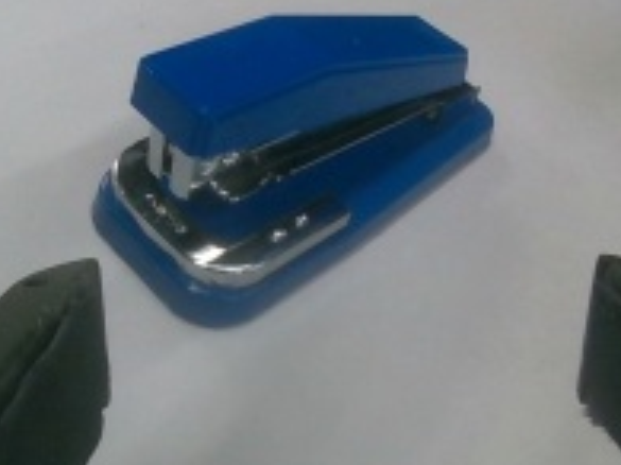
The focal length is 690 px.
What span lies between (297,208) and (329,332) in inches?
1.32

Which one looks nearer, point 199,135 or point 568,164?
point 199,135

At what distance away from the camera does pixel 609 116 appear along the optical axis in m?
0.278

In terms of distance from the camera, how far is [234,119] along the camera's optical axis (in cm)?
14.7

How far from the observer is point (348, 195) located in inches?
7.74

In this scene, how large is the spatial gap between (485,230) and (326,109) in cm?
7.3

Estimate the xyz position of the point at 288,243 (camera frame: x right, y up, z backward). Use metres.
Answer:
(-0.006, -0.003, -0.174)

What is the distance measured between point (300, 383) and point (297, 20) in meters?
0.089

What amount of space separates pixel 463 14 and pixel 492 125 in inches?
3.56

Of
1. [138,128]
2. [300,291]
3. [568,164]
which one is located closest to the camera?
[300,291]

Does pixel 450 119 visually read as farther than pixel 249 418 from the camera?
Yes

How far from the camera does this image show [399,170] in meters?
0.212

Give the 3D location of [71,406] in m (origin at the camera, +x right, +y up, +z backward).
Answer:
(-0.029, -0.021, -0.080)

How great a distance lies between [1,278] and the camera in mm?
168

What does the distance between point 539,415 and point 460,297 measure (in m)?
0.038

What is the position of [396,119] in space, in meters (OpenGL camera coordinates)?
(0.025, 0.034, -0.209)

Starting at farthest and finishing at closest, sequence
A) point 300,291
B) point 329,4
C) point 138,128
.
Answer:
point 329,4 > point 138,128 > point 300,291

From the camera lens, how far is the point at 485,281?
203mm

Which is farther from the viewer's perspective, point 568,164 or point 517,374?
point 568,164

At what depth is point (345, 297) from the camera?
7.37 inches

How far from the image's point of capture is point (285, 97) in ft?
0.511

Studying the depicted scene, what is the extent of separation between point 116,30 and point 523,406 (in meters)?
0.185

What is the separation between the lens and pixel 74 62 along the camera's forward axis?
231 millimetres
